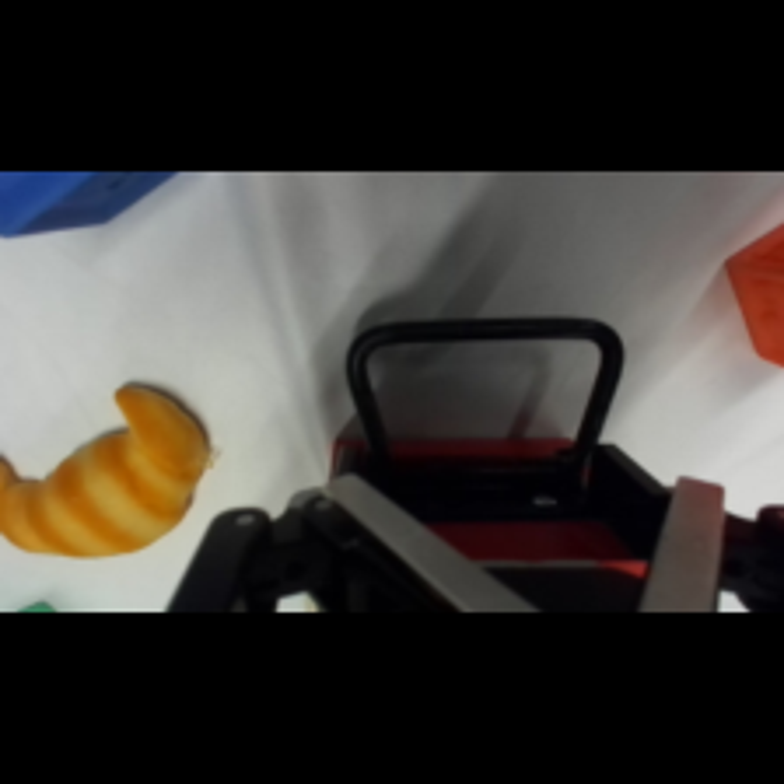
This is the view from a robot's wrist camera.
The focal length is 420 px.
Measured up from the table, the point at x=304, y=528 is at 10 cm.
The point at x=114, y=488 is 2 cm above the table.
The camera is 18 cm above the table.
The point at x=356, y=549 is 11 cm above the table.
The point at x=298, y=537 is 10 cm above the table.
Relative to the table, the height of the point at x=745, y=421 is 0 cm.
